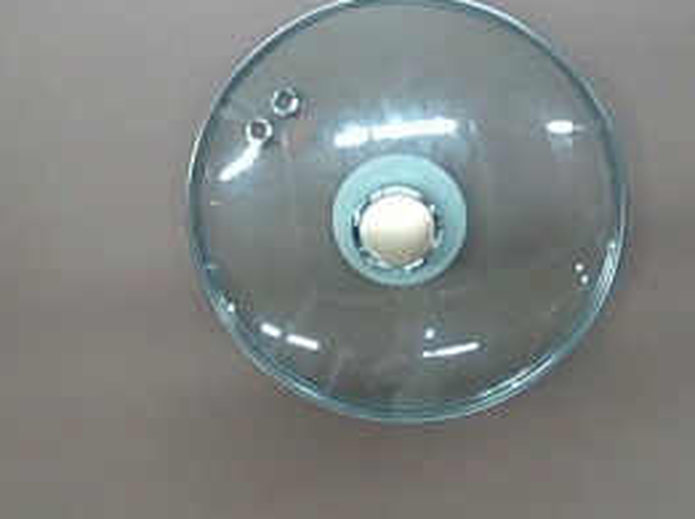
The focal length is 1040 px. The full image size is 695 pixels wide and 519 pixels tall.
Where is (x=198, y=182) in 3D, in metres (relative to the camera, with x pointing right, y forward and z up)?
(-0.084, 0.574, 0.044)

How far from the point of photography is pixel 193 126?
1.864ft

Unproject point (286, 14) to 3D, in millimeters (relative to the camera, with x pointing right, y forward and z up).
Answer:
(-33, 552, 133)

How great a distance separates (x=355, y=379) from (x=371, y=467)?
0.174ft

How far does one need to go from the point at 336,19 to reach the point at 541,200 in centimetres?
14.9

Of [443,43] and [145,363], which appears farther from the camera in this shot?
[145,363]

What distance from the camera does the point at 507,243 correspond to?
572mm

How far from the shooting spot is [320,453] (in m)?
0.605

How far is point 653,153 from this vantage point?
1.823ft

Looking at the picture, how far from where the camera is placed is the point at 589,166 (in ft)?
1.835

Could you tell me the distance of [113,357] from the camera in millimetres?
600

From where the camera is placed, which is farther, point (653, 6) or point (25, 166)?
point (25, 166)

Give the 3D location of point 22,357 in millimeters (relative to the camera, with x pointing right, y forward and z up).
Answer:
(-190, 604, -57)

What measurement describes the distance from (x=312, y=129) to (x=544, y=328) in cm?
17.0

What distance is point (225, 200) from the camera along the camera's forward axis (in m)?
0.576

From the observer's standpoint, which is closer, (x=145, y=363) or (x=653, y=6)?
(x=653, y=6)

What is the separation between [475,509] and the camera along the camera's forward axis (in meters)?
0.606

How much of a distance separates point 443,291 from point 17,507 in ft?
0.938

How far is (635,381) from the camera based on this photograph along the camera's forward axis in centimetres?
58.4

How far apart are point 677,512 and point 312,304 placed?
9.33 inches

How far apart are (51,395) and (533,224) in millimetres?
294
